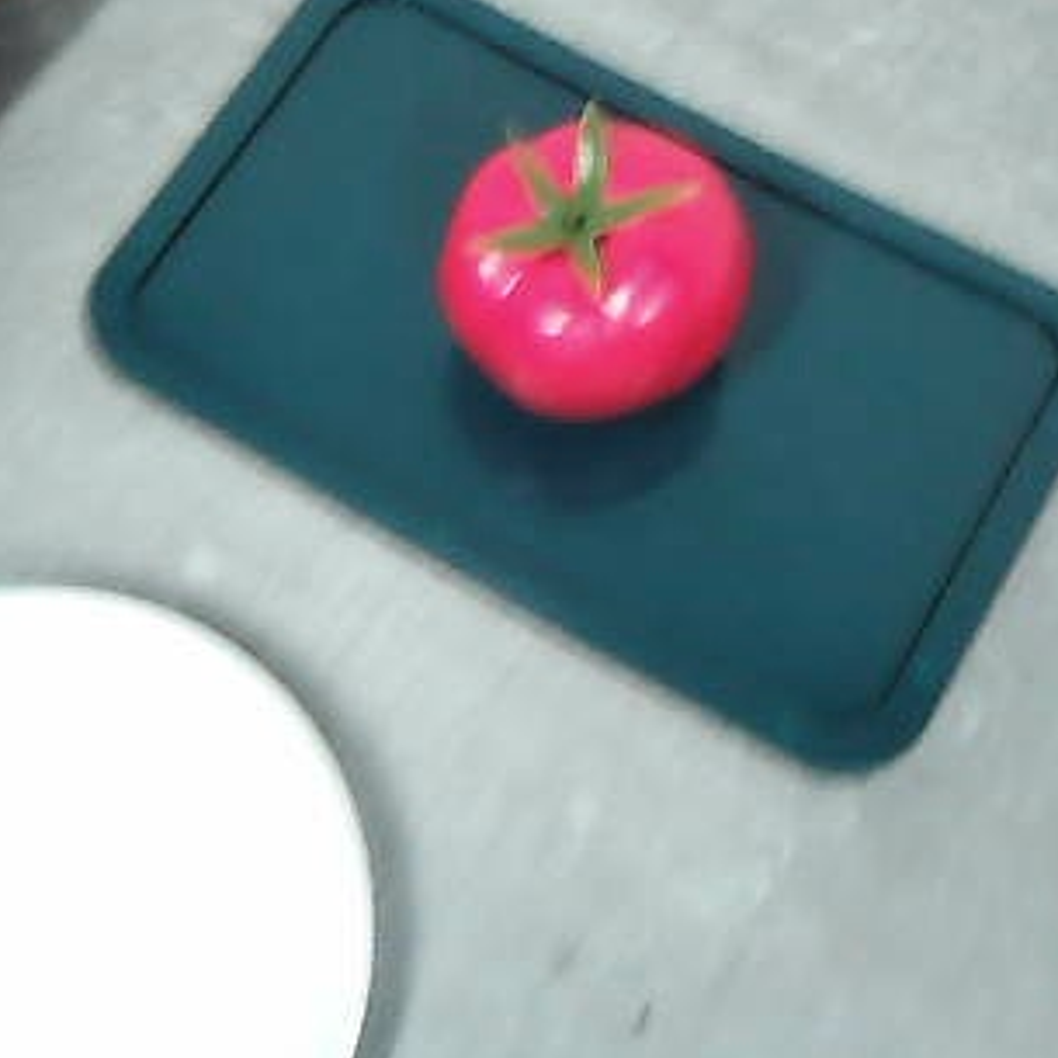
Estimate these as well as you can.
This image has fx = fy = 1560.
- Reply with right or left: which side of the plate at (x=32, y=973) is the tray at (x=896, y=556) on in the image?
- right
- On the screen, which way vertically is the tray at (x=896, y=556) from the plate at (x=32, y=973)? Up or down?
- up
